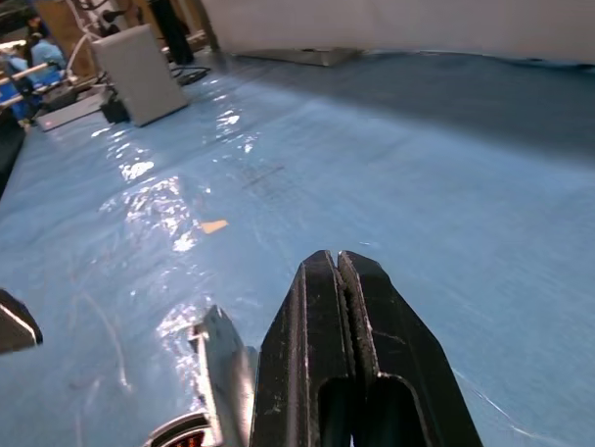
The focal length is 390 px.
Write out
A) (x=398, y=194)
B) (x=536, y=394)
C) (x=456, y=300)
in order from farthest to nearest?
1. (x=398, y=194)
2. (x=456, y=300)
3. (x=536, y=394)

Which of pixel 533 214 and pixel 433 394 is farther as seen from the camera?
pixel 533 214

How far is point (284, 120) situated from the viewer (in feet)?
2.008

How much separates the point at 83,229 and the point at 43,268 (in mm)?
69

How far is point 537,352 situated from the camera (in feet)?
0.694

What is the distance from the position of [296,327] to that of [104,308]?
330 millimetres

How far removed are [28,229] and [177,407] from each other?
0.438 metres

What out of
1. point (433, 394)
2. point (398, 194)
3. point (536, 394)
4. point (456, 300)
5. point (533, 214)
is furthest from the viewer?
point (398, 194)

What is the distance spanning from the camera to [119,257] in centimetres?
40.6

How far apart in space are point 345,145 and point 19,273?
1.372 feet

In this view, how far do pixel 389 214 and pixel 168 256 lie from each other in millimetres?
219

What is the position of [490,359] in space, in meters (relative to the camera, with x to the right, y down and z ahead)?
(0.108, 0.076, 0.215)

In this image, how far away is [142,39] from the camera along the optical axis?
2.620 ft

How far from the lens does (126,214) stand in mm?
487

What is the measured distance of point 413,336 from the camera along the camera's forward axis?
0.066 metres

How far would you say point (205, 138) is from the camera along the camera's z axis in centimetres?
63.9

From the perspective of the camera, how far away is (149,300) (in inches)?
13.24

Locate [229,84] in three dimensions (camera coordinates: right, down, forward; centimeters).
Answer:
(-16.1, -32.8, 91.0)

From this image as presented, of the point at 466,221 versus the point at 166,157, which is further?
the point at 166,157

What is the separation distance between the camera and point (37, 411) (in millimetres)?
264

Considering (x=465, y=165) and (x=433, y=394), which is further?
(x=465, y=165)

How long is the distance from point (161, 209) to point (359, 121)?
287 mm

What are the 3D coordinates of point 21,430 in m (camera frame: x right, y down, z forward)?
(-0.188, 0.141, 0.254)
